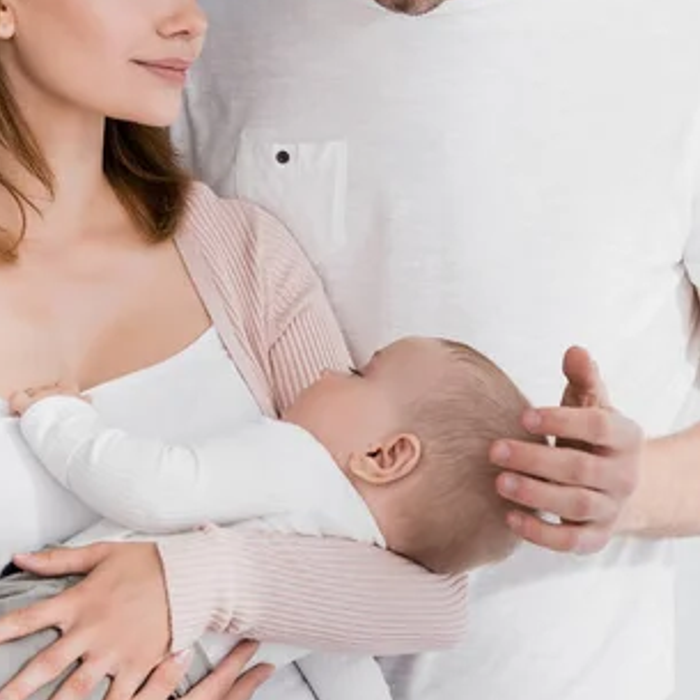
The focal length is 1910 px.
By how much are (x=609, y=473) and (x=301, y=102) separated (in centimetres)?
51

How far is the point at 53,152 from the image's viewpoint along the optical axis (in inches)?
67.6

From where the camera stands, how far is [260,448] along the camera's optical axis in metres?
1.54

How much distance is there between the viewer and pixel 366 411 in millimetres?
1596

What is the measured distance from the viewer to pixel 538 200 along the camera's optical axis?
1737 millimetres

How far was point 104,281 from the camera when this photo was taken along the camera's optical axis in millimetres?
1687

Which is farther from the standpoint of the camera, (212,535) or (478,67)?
(478,67)

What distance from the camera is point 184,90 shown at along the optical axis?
190 cm

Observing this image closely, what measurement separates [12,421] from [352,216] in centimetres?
39

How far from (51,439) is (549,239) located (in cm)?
50

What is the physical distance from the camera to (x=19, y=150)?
66.5 inches

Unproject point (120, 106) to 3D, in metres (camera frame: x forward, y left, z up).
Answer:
(1.67, 0.20, 0.21)

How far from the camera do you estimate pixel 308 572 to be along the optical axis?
151 cm

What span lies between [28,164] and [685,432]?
2.06ft

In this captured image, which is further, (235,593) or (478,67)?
(478,67)

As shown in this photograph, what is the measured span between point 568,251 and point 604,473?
293 mm

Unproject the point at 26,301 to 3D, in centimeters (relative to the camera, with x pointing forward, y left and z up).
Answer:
(165, 28, 4)

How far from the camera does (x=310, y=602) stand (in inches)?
59.0

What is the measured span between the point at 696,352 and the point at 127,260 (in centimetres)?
55

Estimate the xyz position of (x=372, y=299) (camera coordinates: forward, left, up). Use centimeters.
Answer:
(176, -2, 5)
